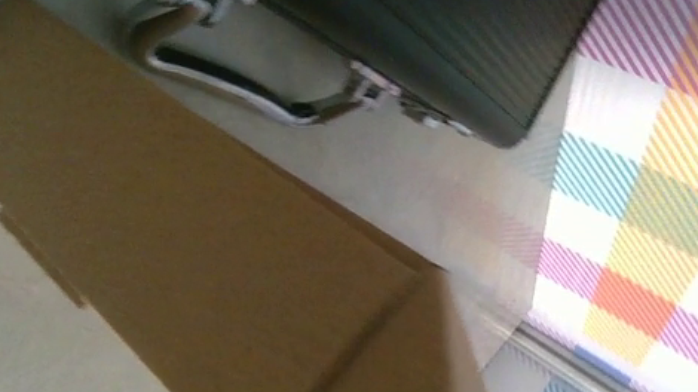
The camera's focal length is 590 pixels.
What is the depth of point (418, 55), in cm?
19.4
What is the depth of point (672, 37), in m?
0.422
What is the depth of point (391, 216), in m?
0.379
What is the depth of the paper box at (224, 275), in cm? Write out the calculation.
Actual size ≈ 4.1 cm
Edge pixels: (158, 377), (291, 175)
Size in pixels = √((291 − 158)² + (377 − 175)²) = 242 px
Distance = focal length × actual size / size in pixels = 590 × 4.1 / 242 = 10.0 cm
